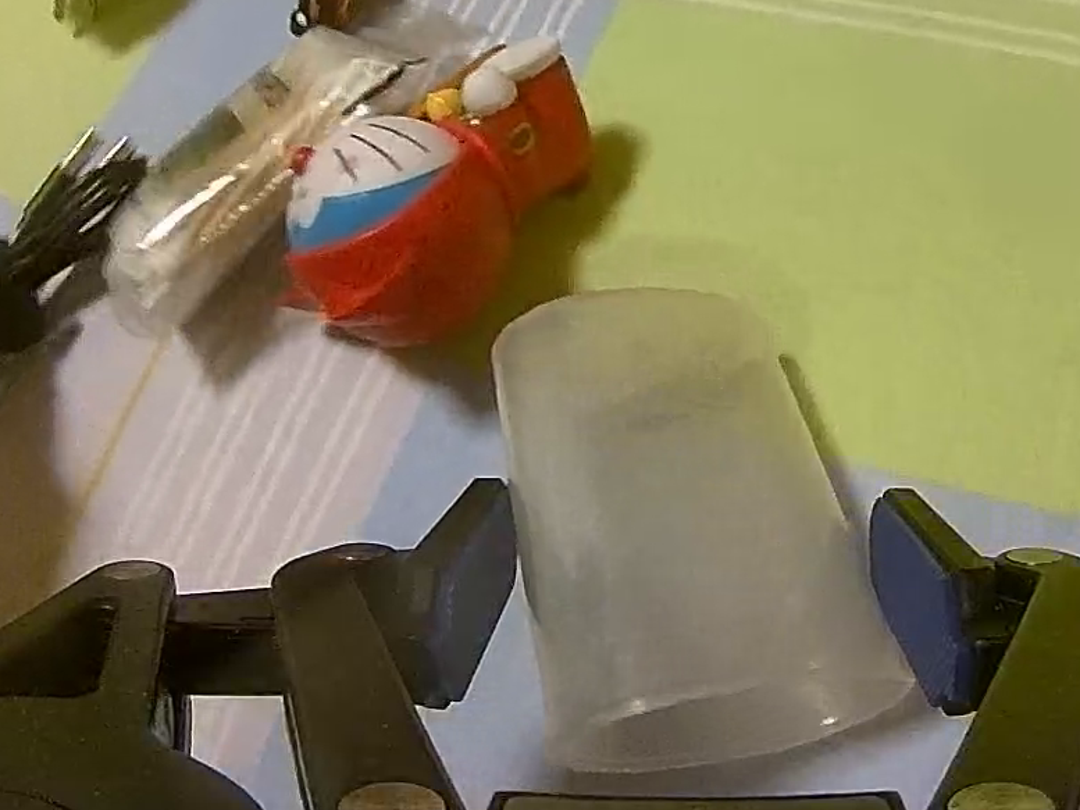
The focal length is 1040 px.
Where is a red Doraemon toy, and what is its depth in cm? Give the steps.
Pixel: (401, 211)
Edges: (403, 117), (488, 296)
Apparent size = √((488 - 403)² + (296 - 117)²) = 198 px
Real size ≈ 3.7 cm
Distance = focal length · real size / apparent size = 1040 · 3.7 / 198 = 19.4 cm
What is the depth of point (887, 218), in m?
0.205
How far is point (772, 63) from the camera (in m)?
0.229
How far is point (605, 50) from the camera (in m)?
0.241
